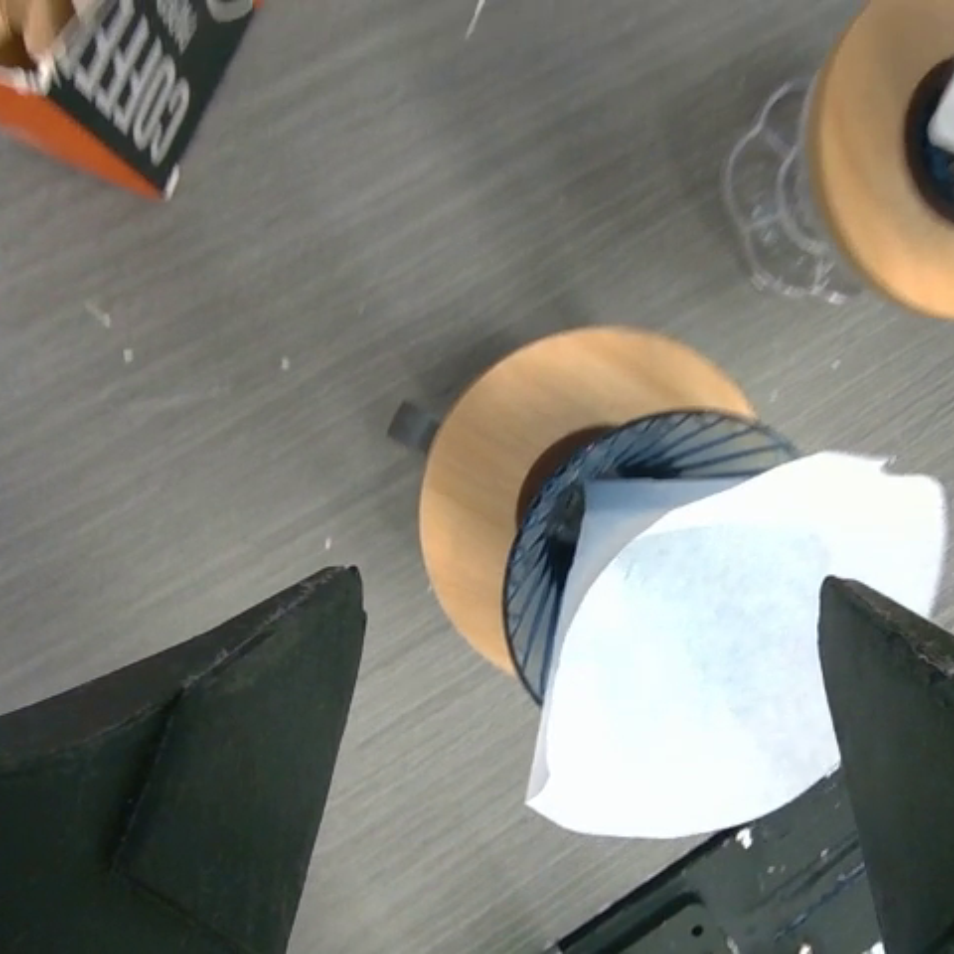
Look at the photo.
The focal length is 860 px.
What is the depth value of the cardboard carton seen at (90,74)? 21.7 cm
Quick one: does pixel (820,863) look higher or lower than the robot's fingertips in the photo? lower
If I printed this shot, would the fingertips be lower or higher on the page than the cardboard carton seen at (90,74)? lower
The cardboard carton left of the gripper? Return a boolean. true
